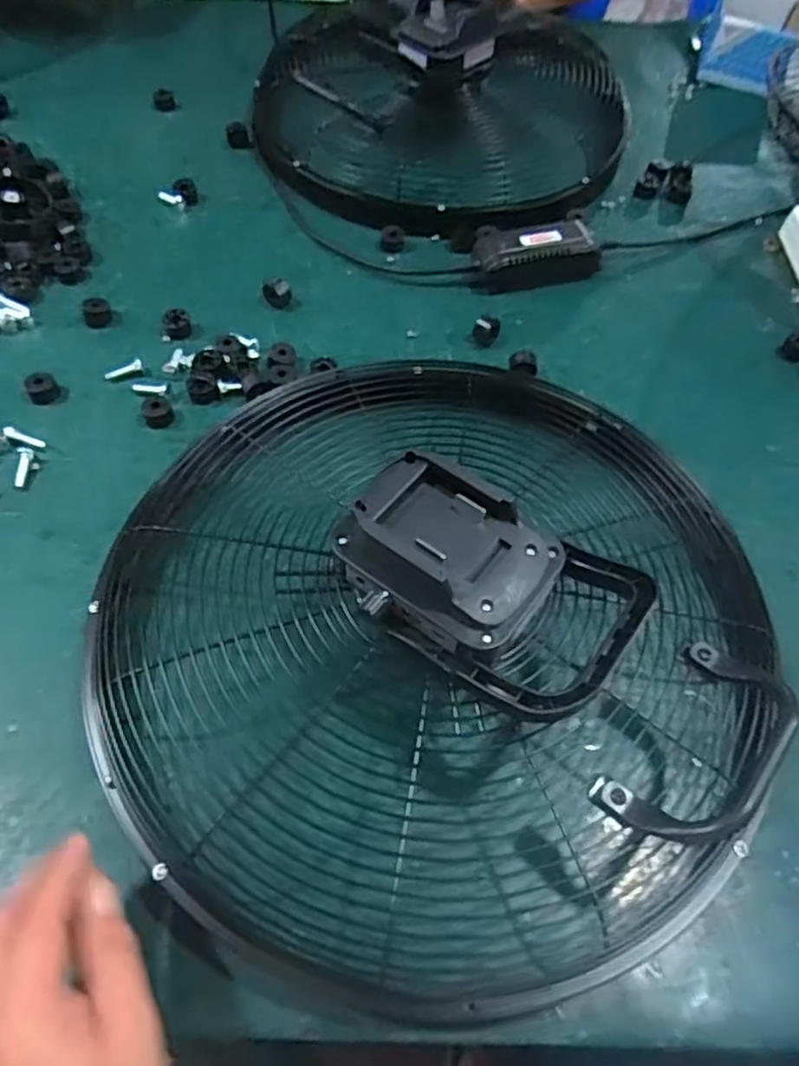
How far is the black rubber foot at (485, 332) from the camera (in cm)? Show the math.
Endpoints: (485, 315), (485, 348)
Actual span ≈ 3.1 cm
Apparent span = 348 - 315 = 33 px
Focal length ≈ 690 px
Distance from the camera = focal length × actual span / apparent span = 690 × 3.1 / 33 = 64.8 cm
